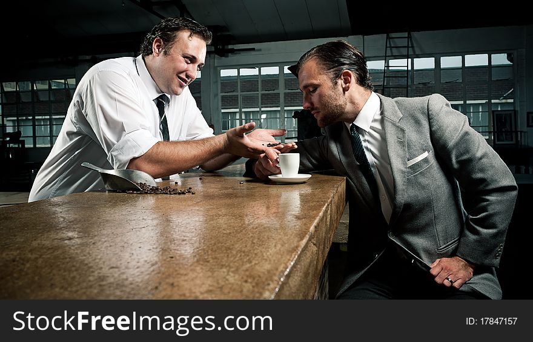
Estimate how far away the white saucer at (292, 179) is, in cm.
146.1
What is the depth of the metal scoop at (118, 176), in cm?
136.8
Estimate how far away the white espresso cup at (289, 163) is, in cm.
152.6
